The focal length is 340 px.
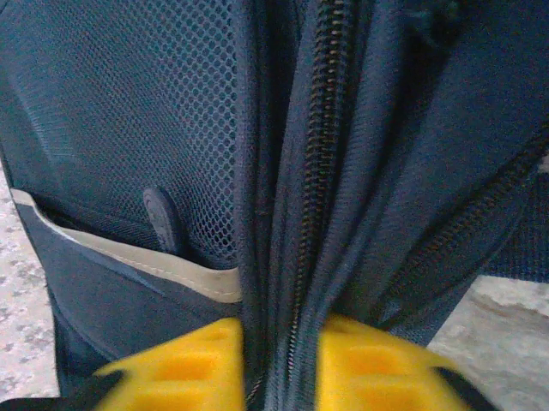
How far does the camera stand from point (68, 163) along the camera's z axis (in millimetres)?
158

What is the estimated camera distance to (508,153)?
7.6 centimetres

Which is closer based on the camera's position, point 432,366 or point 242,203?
point 432,366

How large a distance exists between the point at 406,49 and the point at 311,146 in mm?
28

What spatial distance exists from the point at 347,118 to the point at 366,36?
0.017 metres

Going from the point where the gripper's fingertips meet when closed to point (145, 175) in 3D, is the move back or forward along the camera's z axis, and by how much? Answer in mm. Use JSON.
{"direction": "forward", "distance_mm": 33}

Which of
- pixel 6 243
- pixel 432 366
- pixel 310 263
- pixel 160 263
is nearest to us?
pixel 432 366

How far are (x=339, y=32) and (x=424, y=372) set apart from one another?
6.9 cm

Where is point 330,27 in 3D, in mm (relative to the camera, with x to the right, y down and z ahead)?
(11, -36, 68)

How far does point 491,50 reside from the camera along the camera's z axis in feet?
0.222

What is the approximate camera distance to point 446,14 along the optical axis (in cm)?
6.5

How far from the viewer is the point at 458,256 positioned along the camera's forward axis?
0.286ft

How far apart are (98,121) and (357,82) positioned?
0.361ft

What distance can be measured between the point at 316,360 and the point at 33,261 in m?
0.703

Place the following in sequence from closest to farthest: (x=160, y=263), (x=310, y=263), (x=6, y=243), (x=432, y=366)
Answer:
(x=432, y=366), (x=310, y=263), (x=160, y=263), (x=6, y=243)

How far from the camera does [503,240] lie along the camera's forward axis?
86mm

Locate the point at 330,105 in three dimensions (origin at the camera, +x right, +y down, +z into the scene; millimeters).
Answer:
(12, -22, 74)

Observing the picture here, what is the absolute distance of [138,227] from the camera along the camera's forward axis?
137 millimetres

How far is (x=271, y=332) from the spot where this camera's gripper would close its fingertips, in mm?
3

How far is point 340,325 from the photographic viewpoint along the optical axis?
8.3 cm

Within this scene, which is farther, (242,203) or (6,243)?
(6,243)

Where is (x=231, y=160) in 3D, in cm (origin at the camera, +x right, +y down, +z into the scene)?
(-1.3, -1.3, 9.8)

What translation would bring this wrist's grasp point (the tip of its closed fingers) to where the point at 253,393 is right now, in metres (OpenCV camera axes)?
(-0.008, 0.022, 0.008)

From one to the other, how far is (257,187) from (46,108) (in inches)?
5.14

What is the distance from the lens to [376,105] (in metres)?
0.071

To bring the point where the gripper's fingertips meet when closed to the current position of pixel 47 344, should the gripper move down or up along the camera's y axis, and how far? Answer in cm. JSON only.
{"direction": "down", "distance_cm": 21.8}

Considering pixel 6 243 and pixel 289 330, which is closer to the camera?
pixel 289 330
